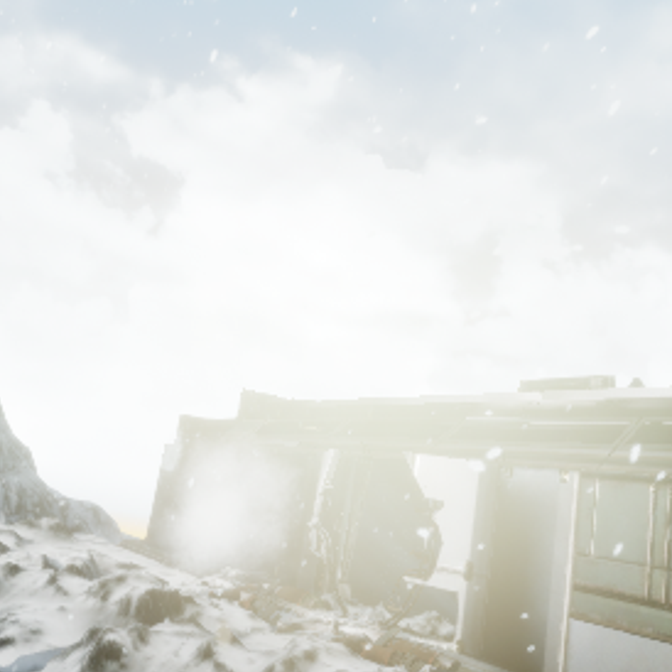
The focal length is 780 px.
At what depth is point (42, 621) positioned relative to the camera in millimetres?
11808

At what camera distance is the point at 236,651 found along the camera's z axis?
386 inches

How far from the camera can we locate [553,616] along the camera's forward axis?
34.2 feet

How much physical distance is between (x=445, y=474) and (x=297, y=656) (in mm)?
3856

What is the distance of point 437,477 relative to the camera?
11.9 metres

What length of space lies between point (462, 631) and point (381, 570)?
1406cm

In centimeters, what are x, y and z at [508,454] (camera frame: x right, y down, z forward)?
(266, 185, 1216)

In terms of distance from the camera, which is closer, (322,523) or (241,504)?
(322,523)

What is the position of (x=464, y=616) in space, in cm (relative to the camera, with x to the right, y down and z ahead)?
(183, 404, 1132)

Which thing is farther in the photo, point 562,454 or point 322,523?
point 322,523

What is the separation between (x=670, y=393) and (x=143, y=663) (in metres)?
9.17

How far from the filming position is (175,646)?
10.1 m

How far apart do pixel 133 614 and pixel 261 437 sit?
24.3 feet

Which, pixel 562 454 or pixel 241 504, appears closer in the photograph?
pixel 562 454

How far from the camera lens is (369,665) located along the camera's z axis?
31.1ft

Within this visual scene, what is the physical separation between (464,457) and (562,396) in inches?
127

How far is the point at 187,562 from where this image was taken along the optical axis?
17.8 metres

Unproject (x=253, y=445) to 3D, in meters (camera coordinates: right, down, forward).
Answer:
(-1.97, 2.64, 18.76)

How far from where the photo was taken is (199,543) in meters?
19.0

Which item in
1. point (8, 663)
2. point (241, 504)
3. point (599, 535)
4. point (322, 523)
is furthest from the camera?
point (241, 504)

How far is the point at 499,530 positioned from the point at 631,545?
2320mm

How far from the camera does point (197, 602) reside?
1277 centimetres

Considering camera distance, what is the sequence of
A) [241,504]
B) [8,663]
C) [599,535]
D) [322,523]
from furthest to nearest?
[241,504] → [322,523] → [8,663] → [599,535]
